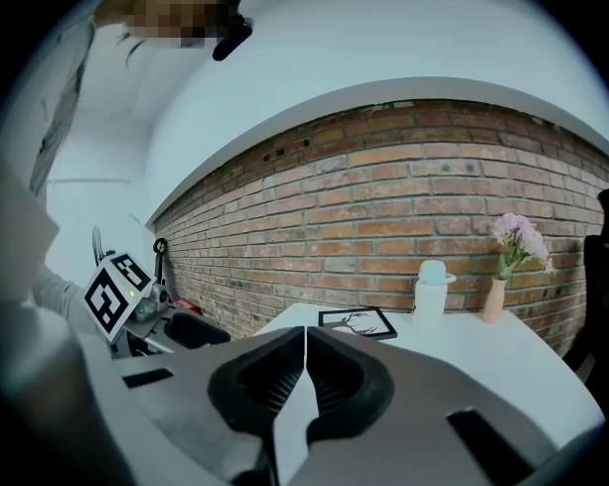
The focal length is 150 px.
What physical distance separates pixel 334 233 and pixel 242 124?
0.534 metres

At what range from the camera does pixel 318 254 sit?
527 mm

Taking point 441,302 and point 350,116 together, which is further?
point 350,116

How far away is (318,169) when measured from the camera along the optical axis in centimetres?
50.0

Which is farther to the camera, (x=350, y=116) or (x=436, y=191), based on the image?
(x=350, y=116)

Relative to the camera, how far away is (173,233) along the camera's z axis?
1213 mm

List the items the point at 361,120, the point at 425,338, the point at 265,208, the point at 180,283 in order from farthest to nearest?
the point at 180,283, the point at 265,208, the point at 361,120, the point at 425,338

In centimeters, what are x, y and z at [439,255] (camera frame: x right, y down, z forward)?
(39.1, 3.2, 34.6)

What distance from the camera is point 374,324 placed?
1.175 ft

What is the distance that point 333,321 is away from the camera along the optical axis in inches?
15.88

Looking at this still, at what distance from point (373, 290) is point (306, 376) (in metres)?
0.324

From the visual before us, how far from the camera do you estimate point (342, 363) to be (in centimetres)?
6.5

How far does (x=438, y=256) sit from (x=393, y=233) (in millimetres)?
152

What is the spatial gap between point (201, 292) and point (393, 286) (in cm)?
126.3

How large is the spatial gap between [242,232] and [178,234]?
95.6cm

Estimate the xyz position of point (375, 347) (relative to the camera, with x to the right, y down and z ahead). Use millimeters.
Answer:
(40, 60, 70)

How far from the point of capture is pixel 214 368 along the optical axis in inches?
1.90

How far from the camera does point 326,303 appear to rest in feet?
1.725

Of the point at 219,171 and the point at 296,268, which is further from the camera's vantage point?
the point at 219,171

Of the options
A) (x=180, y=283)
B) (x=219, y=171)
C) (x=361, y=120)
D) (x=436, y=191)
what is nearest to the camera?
(x=436, y=191)

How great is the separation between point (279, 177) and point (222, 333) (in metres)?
0.555

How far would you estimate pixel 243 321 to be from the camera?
77.5 cm

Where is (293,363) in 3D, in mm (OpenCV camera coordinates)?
(-8, 85, 89)
